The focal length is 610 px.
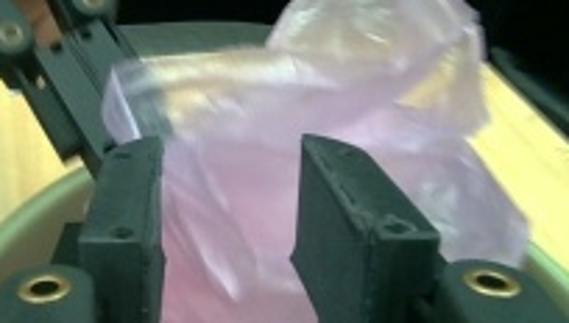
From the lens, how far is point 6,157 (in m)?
0.46

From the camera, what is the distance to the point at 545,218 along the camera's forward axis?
21.69 inches

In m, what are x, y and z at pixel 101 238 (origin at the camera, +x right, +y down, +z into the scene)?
(-0.022, 0.009, 0.071)

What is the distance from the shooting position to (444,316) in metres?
0.07

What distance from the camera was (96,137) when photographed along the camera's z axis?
13.3cm

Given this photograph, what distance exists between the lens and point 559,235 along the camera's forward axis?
0.54m

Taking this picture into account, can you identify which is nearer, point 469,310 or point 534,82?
point 469,310

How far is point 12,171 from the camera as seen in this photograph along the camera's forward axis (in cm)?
45.4

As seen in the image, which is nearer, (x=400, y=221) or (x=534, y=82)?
(x=400, y=221)

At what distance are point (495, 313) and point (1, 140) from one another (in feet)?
1.59

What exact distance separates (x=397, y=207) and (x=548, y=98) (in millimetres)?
1872

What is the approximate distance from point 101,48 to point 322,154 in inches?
2.84

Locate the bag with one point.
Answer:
(386, 45)

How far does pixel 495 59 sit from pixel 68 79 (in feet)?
5.99

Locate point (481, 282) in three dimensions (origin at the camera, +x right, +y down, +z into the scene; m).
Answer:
(0.022, 0.014, 0.074)

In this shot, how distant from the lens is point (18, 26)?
13.8cm

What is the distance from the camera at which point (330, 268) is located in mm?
90
